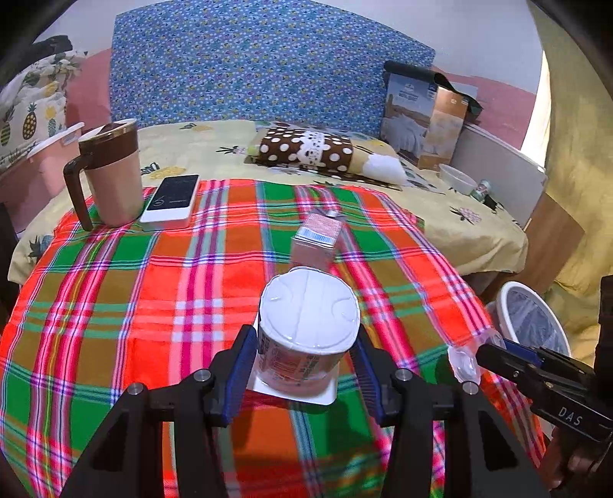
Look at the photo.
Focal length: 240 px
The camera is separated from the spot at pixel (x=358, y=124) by 123 cm.
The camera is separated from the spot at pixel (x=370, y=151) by 67 cm.
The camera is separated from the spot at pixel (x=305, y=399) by 13 cm.
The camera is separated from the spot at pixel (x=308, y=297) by 11 cm.
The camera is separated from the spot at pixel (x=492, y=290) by 98 cm.
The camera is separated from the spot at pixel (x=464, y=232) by 61 cm.
